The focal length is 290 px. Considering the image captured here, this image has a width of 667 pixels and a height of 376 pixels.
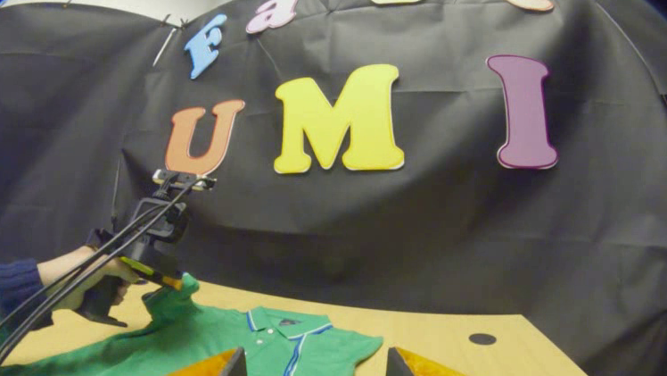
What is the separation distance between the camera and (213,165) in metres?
0.807

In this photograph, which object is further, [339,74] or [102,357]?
[339,74]

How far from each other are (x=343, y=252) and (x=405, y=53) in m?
0.597

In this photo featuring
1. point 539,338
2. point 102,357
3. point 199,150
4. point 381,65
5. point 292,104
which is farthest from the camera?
point 199,150

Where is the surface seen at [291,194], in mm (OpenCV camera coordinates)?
(-107, 17, 720)

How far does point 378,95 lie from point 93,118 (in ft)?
3.538

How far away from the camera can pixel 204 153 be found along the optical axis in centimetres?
83.1

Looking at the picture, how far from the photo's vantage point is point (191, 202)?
0.808 m

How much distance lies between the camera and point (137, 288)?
1.885 feet

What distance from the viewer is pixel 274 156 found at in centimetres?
75.8

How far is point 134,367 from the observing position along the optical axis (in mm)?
249

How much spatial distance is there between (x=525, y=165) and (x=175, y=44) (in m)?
1.565

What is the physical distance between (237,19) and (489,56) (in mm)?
992

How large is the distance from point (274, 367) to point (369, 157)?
0.516 meters

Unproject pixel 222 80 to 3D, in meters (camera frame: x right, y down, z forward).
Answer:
(-0.387, -0.452, 0.909)

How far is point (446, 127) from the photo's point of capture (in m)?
0.580

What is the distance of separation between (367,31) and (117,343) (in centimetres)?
100.4

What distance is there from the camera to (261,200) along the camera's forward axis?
744 mm

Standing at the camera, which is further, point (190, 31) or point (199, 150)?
point (190, 31)

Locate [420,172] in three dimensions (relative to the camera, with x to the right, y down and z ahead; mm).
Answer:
(187, -41, 597)

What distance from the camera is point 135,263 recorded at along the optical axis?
0.852 ft

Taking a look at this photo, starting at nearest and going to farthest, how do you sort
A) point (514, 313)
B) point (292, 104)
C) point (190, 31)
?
point (514, 313) < point (292, 104) < point (190, 31)

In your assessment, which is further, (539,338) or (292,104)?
(292,104)
